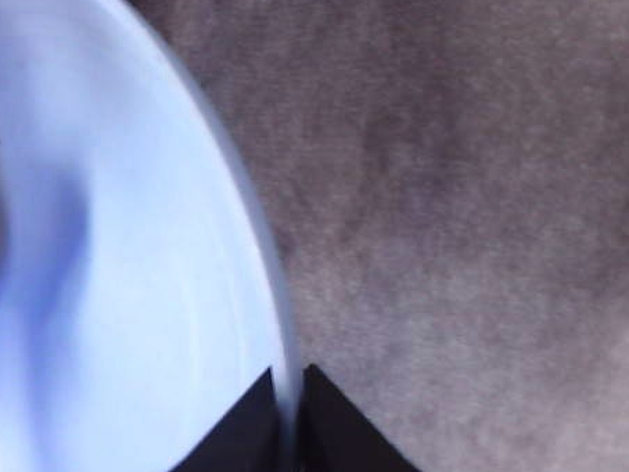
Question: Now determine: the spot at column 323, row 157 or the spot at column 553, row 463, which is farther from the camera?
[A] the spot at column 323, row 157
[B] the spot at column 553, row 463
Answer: [A] the spot at column 323, row 157

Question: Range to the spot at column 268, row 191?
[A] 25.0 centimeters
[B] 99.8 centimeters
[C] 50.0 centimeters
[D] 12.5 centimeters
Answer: [A] 25.0 centimeters

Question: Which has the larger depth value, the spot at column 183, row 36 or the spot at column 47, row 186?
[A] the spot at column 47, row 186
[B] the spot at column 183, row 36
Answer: [B] the spot at column 183, row 36

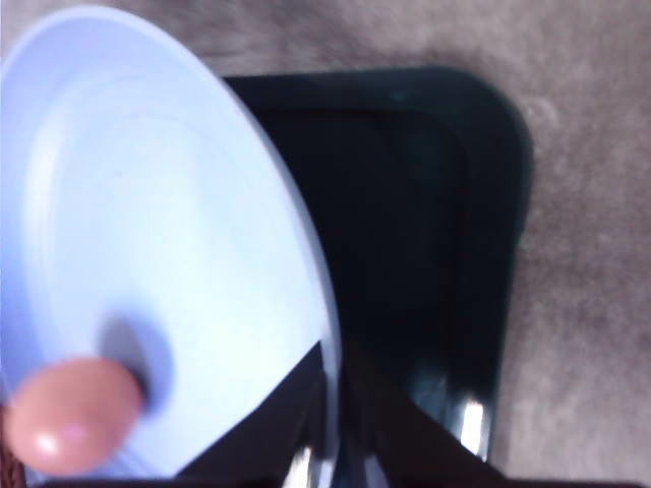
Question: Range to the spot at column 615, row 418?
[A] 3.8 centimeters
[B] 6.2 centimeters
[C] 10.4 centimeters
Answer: [C] 10.4 centimeters

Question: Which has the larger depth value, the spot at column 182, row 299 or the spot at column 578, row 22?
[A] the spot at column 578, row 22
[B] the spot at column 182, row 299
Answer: [B] the spot at column 182, row 299

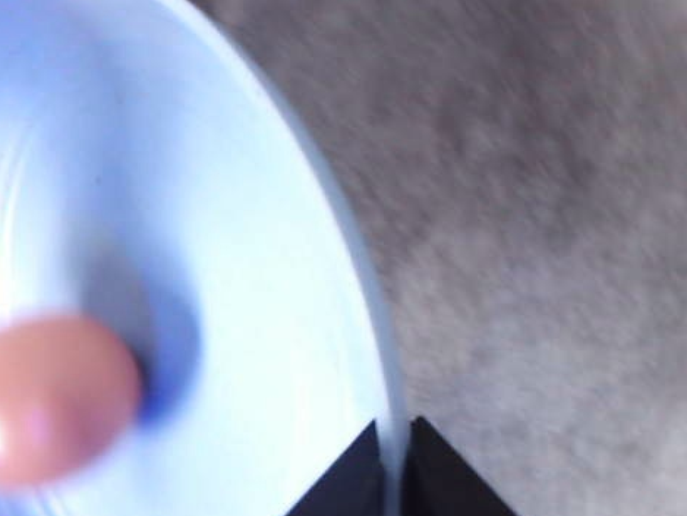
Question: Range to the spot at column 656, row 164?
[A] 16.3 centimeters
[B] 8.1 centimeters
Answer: [A] 16.3 centimeters

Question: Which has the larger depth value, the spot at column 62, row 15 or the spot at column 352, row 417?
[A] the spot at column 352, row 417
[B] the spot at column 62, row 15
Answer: [B] the spot at column 62, row 15

